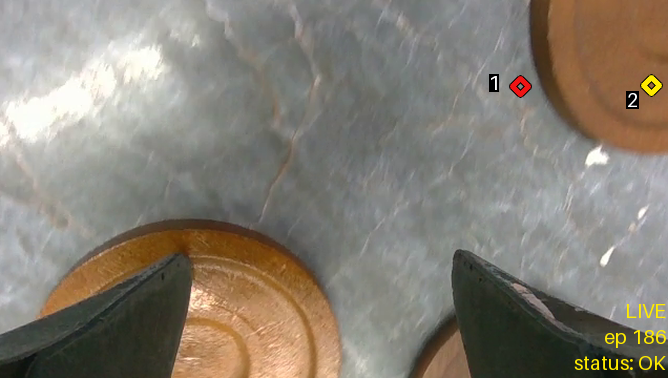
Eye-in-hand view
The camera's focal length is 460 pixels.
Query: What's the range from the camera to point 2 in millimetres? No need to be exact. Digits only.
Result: 175
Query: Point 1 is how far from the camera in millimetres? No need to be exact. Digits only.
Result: 171
